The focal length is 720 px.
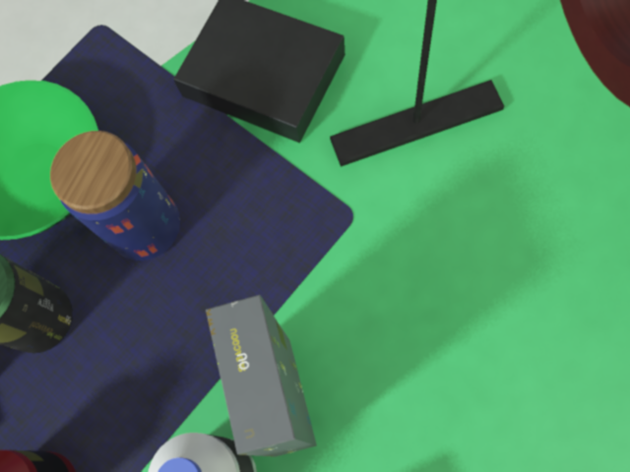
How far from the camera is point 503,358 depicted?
61.8 cm

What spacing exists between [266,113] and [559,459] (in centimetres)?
38.5

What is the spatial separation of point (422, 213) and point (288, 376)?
22.2cm

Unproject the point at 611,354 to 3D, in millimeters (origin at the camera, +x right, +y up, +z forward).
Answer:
(245, -98, 612)

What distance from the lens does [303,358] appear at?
0.629 m

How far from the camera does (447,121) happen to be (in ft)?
2.208

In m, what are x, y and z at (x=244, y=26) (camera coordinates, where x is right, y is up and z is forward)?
(-0.068, 0.202, 0.691)

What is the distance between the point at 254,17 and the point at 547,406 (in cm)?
43.9

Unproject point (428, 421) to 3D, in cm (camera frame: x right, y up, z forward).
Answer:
(9.4, -15.4, 60.7)

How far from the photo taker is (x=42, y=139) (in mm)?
707

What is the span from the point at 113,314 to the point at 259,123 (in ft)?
0.737

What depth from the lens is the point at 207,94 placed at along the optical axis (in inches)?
26.74

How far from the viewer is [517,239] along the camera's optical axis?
64.7 cm

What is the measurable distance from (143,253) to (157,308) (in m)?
0.053

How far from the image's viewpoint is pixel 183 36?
1646 mm

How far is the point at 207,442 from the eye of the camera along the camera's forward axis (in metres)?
0.515

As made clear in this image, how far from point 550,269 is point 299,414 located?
265mm

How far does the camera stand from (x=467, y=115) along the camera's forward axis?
67.3 cm
